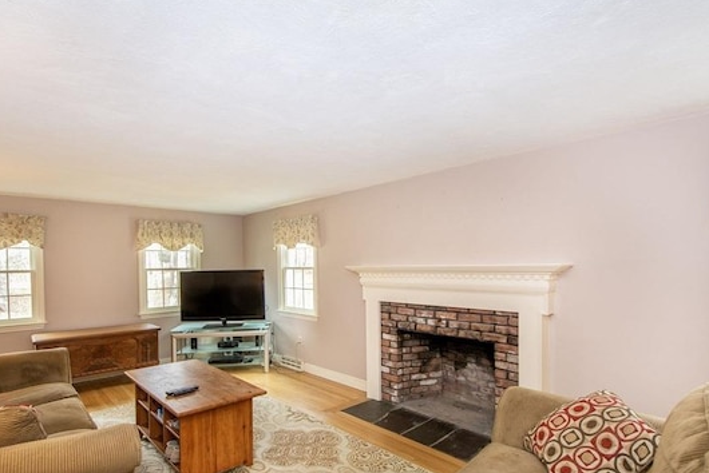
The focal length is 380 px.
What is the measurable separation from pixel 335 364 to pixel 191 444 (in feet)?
7.99

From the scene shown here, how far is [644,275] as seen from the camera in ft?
8.53

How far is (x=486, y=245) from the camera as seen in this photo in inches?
132

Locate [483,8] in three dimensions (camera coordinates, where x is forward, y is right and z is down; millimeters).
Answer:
(1340, 423, -756)

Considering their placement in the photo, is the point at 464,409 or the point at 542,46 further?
the point at 464,409

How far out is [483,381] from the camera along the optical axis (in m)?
3.71

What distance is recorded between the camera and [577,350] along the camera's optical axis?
2870 mm

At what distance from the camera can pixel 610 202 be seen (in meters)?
2.74

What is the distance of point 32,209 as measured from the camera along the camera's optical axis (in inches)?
169

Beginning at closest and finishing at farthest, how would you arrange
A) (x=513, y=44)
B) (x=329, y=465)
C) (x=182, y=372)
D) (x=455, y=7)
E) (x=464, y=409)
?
(x=455, y=7) → (x=513, y=44) → (x=329, y=465) → (x=182, y=372) → (x=464, y=409)

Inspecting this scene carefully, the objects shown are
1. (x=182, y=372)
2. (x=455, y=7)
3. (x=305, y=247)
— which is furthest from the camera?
(x=305, y=247)

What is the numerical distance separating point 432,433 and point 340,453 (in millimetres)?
832

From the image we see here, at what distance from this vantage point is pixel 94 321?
15.4ft

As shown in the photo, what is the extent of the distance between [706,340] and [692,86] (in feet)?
4.77

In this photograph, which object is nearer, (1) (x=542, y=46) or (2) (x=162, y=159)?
(1) (x=542, y=46)

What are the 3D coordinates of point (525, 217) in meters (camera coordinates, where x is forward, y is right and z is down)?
(3.15, 1.33, -0.15)

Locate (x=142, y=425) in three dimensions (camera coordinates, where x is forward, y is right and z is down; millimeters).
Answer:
(3071, -1793, 1599)

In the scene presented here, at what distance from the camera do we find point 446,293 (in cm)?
354

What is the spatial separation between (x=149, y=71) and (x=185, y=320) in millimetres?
4189

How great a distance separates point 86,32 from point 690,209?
323 cm

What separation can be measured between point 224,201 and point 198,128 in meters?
2.63

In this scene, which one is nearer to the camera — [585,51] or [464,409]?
[585,51]

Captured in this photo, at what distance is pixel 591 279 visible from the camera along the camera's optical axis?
280cm
